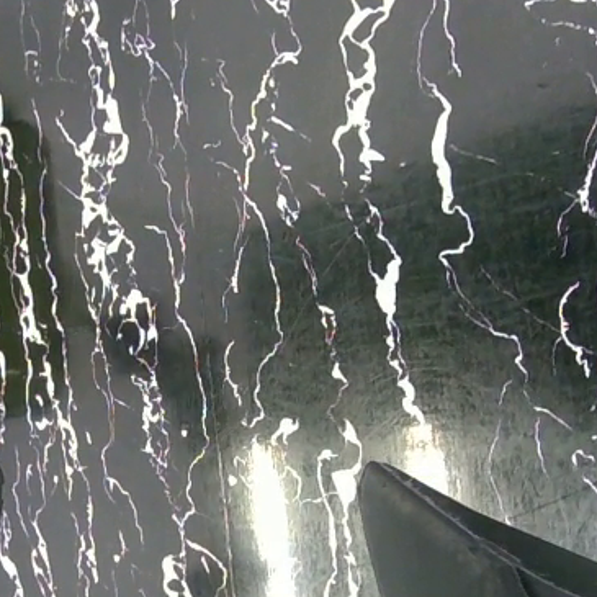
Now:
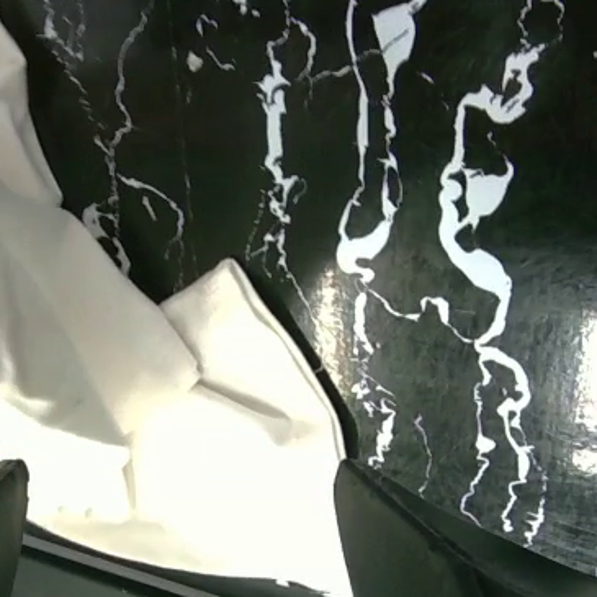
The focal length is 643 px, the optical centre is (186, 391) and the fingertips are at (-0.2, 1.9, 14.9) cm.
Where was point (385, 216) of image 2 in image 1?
[351, 593]
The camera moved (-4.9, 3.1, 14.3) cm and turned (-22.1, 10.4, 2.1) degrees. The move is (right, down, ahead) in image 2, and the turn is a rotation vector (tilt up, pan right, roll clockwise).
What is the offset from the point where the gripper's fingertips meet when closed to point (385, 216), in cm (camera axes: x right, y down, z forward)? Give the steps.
In image 1: (351, 593)
Lens distortion: small
With the camera's turn undone = (351, 593) rotated by (22.1, -10.4, -2.1) degrees = (228, 332)
Parallax in x = 228 - 385 = -157 px
Pixels from centre = 228 - 186 = 42 px
Depth = (focal length * move right - pixels from centre * move ahead) / parallax = (643 * (-4.9) - 42 * 14.3) / (-157) = (-3150.7 - 600.6) / (-157) = -3751.3 / (-157) = 23.9 cm
Right of the camera = (x - centre x) * depth / focal length = (385 - 186) * 23.9 / 643 = 7.4 cm
Down from the camera = (y - centre y) * depth / focal length = (216 - 391) * 23.9 / 643 = -6.5 cm
Offset = (right, down, depth) - fingertips = (7.4, -6.5, 23.9) - (-0.2, 1.9, 14.9) = (7.6, -8.4, 9.0) cm
Would the fingertips close on that exact spot? no
